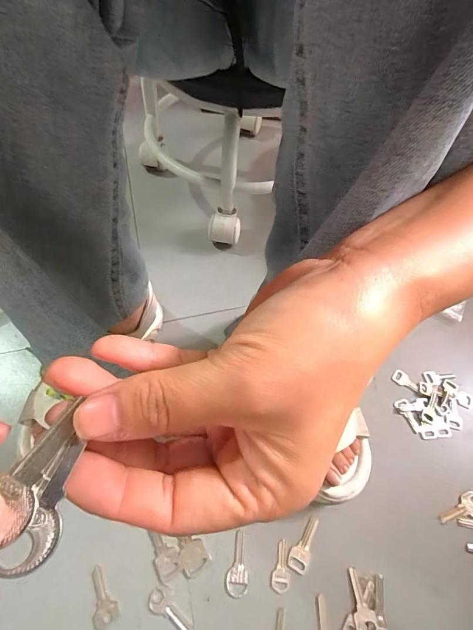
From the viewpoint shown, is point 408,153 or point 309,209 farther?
point 309,209

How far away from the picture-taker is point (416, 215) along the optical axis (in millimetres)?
128

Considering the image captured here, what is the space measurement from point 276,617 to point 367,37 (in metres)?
0.43

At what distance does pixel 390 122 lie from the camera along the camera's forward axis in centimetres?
14.9

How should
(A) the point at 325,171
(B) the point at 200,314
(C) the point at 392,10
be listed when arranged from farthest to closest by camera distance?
(B) the point at 200,314
(A) the point at 325,171
(C) the point at 392,10

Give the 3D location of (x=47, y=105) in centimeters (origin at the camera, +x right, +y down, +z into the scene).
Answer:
(-9.0, -9.9, 15.6)

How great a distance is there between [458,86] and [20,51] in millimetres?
171

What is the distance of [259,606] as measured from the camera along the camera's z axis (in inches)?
12.11

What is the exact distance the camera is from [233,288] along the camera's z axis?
50.1cm

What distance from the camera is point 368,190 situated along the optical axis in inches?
5.60

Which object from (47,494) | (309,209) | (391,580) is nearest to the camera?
(47,494)

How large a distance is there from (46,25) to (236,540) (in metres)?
0.41

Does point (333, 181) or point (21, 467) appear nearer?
point (21, 467)

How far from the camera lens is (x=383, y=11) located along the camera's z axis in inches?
4.82

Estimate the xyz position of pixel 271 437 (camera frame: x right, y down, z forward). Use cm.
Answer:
(1.0, 3.7, 9.8)

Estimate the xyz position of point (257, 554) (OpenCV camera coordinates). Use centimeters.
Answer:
(2.1, 24.0, 32.8)

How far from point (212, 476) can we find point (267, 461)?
1.9cm

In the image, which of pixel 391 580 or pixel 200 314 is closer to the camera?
pixel 391 580

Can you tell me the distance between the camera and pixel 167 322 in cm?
46.1

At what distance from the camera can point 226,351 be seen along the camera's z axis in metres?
0.10

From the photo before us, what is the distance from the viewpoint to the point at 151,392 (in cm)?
9.7

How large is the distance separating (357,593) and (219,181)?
0.51m

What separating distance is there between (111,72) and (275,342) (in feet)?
0.55
